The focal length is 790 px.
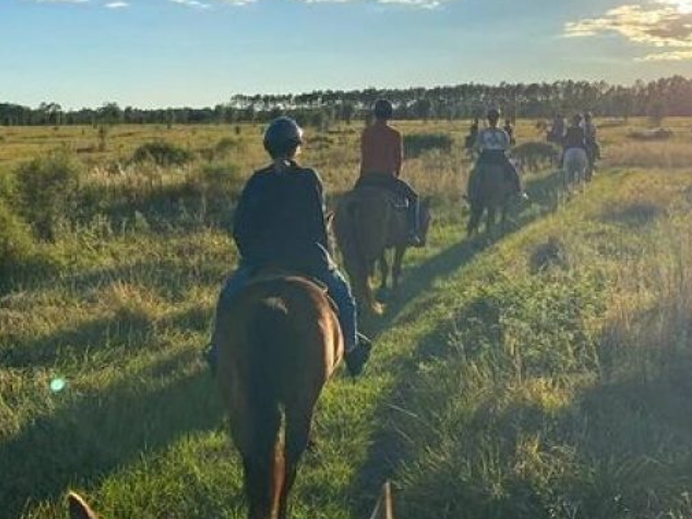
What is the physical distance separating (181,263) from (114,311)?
8.89 feet

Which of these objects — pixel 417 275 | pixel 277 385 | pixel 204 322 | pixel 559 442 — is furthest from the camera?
pixel 417 275

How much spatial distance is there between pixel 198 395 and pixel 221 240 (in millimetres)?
6828

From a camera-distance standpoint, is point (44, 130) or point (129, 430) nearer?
point (129, 430)

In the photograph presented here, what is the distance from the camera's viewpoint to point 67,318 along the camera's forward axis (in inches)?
351

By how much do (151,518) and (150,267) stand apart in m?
7.19

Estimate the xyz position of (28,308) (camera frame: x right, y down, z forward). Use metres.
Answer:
(-3.63, 0.56, 9.40)

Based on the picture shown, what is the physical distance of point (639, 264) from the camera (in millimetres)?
8828

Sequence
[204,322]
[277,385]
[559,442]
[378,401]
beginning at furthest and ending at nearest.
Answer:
1. [204,322]
2. [378,401]
3. [559,442]
4. [277,385]

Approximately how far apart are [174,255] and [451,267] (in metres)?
4.30

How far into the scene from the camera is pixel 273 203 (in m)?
5.52

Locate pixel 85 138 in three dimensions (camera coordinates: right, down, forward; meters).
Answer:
(-18.86, -8.80, 59.15)

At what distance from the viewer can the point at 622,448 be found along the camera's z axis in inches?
199

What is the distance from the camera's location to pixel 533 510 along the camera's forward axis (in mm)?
4548

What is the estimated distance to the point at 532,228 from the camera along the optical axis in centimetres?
1550

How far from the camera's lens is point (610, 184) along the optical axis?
22.5m

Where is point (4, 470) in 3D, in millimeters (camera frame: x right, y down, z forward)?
(-2177, 1351, 5276)

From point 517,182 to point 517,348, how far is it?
28.9 feet

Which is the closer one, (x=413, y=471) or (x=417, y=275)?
(x=413, y=471)

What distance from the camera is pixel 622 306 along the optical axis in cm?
757

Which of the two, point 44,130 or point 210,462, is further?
point 44,130

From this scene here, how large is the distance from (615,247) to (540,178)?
1428 cm

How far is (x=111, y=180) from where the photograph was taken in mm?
18528
